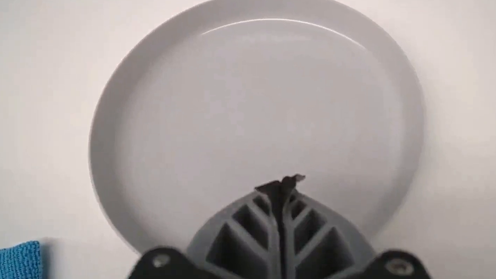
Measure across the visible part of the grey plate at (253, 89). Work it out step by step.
Physical size ≈ 18.8 cm
Edge pixels: (92, 128), (422, 106)
Size in the image = √((422 - 92)² + (128 - 106)²) = 331 px
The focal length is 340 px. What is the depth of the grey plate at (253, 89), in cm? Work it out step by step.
Distance = focal length · physical size / size in the image = 340 · 18.8 / 331 = 19.3 cm
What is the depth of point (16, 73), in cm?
24.8
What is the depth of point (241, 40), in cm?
23.8
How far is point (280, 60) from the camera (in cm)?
22.4
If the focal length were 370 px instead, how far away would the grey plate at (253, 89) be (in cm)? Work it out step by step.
Distance = focal length · physical size / size in the image = 370 · 18.8 / 331 = 21.0 cm
